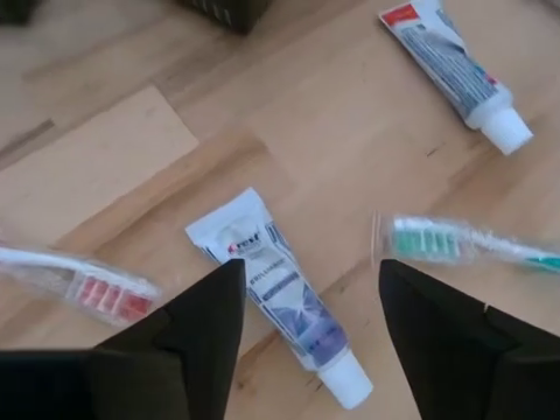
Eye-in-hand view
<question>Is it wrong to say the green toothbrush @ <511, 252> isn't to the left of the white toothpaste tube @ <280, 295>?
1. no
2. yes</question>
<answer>1</answer>
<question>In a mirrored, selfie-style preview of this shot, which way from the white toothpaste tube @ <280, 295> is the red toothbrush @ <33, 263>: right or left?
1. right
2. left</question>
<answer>1</answer>
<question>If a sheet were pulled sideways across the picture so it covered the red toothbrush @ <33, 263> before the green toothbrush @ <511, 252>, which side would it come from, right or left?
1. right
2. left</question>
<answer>2</answer>
